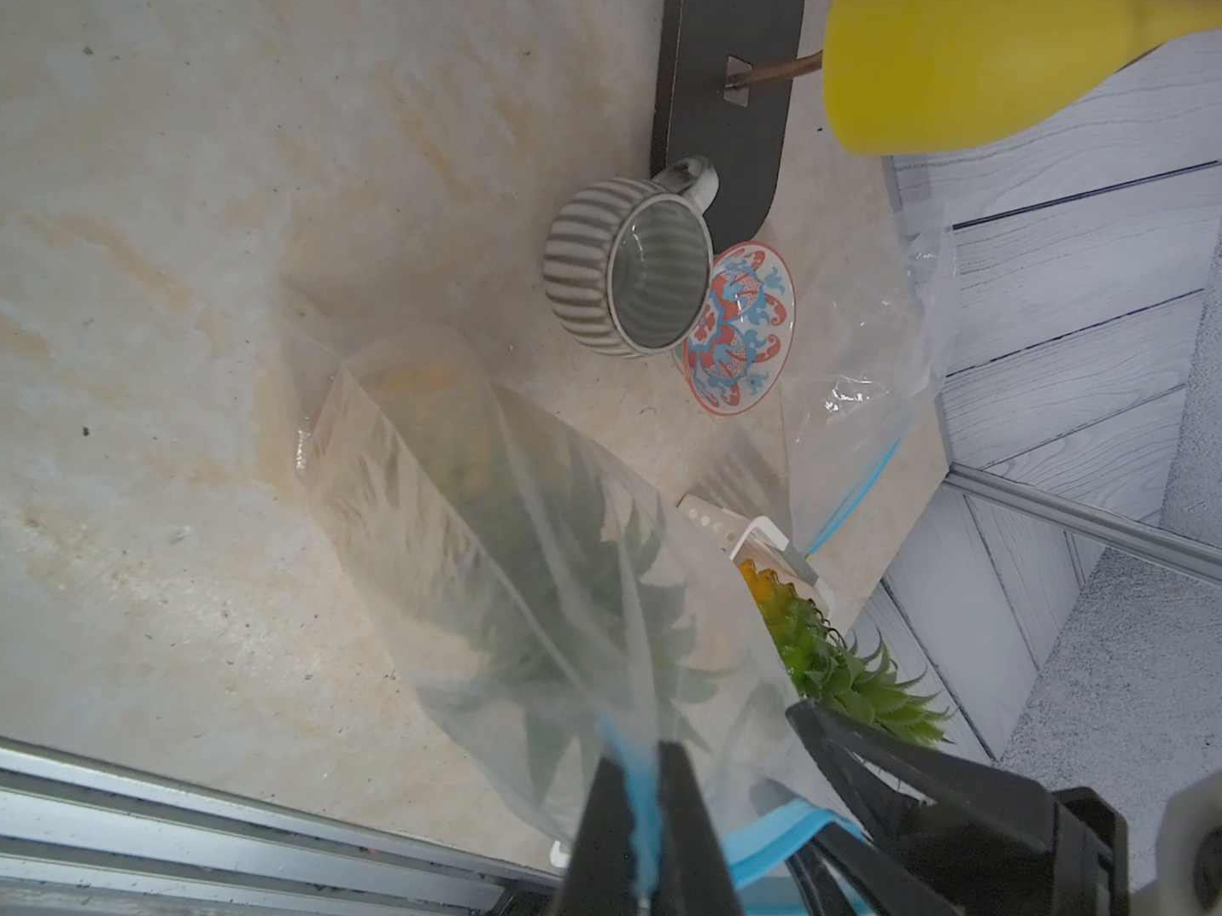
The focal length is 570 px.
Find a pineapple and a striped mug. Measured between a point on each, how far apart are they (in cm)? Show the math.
Pineapple: at (832, 675), depth ≈ 46.6 cm
Striped mug: at (649, 217), depth ≈ 33.8 cm
Offset across the image ≈ 33.8 cm
Depth offset = 46.6 - 33.8 = 12.8 cm
Distance = sqrt(offset across the image^2 + depth offset^2) = sqrt(33.8^2 + 12.8^2) = 36.1 cm
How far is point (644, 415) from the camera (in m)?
0.47
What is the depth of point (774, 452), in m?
0.59
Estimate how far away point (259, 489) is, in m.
0.31
